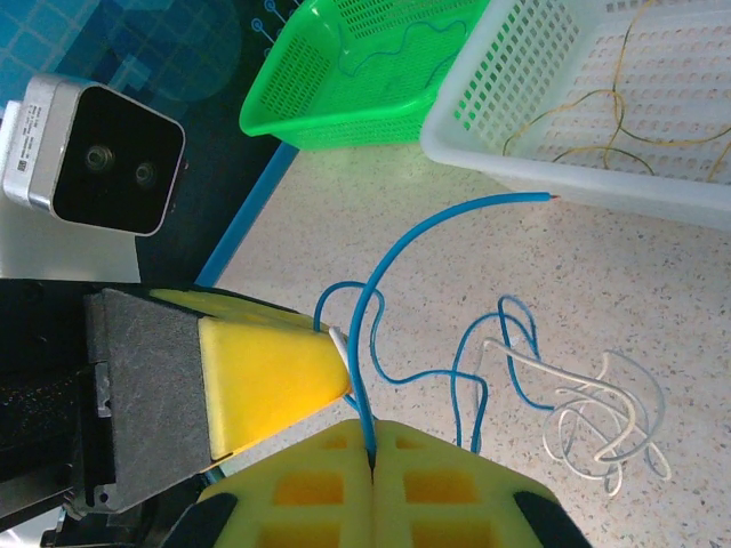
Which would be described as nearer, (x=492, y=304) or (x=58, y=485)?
(x=58, y=485)

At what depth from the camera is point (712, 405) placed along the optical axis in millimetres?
272

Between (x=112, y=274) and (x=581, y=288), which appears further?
(x=581, y=288)

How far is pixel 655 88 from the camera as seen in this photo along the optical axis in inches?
14.68

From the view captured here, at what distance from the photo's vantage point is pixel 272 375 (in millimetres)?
111

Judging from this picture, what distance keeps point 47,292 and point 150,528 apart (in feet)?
1.333

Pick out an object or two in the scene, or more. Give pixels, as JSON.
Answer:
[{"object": "blue strand", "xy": [379, 271]}]

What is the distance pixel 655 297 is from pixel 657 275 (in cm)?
1.7

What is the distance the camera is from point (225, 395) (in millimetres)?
106

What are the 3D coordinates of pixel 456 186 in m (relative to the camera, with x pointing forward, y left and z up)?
(0.470, -0.094, 0.097)

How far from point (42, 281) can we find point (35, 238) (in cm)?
4.2

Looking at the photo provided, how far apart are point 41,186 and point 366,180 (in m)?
0.455

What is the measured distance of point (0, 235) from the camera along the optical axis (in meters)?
0.146

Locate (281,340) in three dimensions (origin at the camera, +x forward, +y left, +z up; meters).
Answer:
(0.113, 0.022, -0.016)

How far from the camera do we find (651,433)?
279mm

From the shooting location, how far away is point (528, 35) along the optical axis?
1.317ft

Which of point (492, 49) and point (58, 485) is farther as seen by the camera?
point (492, 49)

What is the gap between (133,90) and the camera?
596mm
